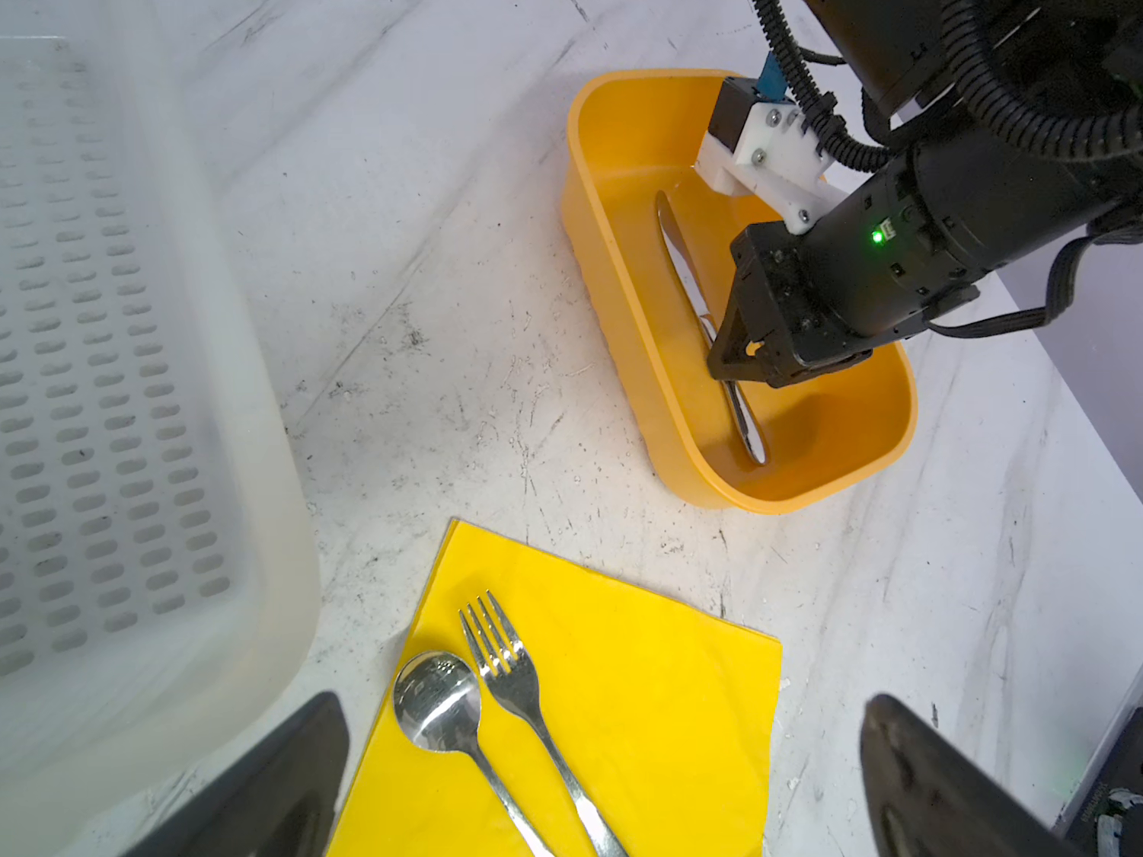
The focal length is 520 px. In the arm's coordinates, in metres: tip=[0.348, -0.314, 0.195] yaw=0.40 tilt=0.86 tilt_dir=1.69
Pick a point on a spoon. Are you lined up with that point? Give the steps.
Spoon: pixel (437, 691)
Going straight down, the gripper lands at: (496, 671)
Offset right in the picture ≈ -0.026 m
Offset up in the picture ≈ -0.005 m
Picture right, in the arm's axes = (cos(yaw), sin(yaw)) = (cos(0.40), sin(0.40)) = (0.921, 0.389)
Picture up, in the arm's axes = (-sin(yaw), cos(yaw)) = (-0.389, 0.921)
Move = offset right × picture right + offset up × picture up = -0.026 × (0.921, 0.389) + (-0.005) × (-0.389, 0.921) = (-0.022, -0.015) m
Goal = tip + move = (0.348, -0.314) + (-0.022, -0.015) = (0.326, -0.329) m
Distance to move = √((-0.022)² + (-0.015)²) = 0.027 m
Lined up (within 0.02 m)? 0.027 ≥ 0.02, so no
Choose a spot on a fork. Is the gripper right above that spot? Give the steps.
Fork: pixel (509, 672)
Going straight down, the gripper lands at: (496, 671)
Offset right in the picture ≈ 0.006 m
Offset up in the picture ≈ 0.000 m
Picture right, in the arm's axes = (cos(yaw), sin(yaw)) = (cos(0.40), sin(0.40)) = (0.921, 0.389)
Picture up, in the arm's axes = (-sin(yaw), cos(yaw)) = (-0.389, 0.921)
Move = offset right × picture right + offset up × picture up = 0.006 × (0.921, 0.389) + 0.000 × (-0.389, 0.921) = (0.006, 0.002) m
Goal = tip + move = (0.348, -0.314) + (0.006, 0.002) = (0.354, -0.312) m
Distance to move = √(0.006² + 0.002²) = 0.006 m
Lined up (within 0.02 m)? 0.006 < 0.02, so yes
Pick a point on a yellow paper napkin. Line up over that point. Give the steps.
Yellow paper napkin: pixel (660, 681)
Going straight down, the gripper lands at: (496, 671)
Offset right in the picture ≈ 0.086 m
Offset up in the picture ≈ -0.007 m
Picture right, in the arm's axes = (cos(yaw), sin(yaw)) = (cos(0.40), sin(0.40)) = (0.921, 0.389)
Picture up, in the arm's axes = (-sin(yaw), cos(yaw)) = (-0.389, 0.921)
Move = offset right × picture right + offset up × picture up = 0.086 × (0.921, 0.389) + (-0.007) × (-0.389, 0.921) = (0.082, 0.027) m
Goal = tip + move = (0.348, -0.314) + (0.082, 0.027) = (0.430, -0.287) m
Distance to move = √(0.082² + 0.027²) = 0.086 m
Lined up to begin with (within 0.02 m)? 0.086 ≥ 0.02, so no
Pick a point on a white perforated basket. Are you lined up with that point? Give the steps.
White perforated basket: pixel (107, 567)
Going straight down, the gripper lands at: (496, 671)
Offset right in the picture ≈ -0.156 m
Offset up in the picture ≈ 0.041 m
Picture right, in the arm's axes = (cos(yaw), sin(yaw)) = (cos(0.40), sin(0.40)) = (0.921, 0.389)
Picture up, in the arm's axes = (-sin(yaw), cos(yaw)) = (-0.389, 0.921)
Move = offset right × picture right + offset up × picture up = -0.156 × (0.921, 0.389) + 0.041 × (-0.389, 0.921) = (-0.160, -0.023) m
Goal = tip + move = (0.348, -0.314) + (-0.160, -0.023) = (0.188, -0.337) m
Distance to move = √((-0.160)² + (-0.023)²) = 0.162 m
Lined up (within 0.02 m)? 0.162 ≥ 0.02, so no
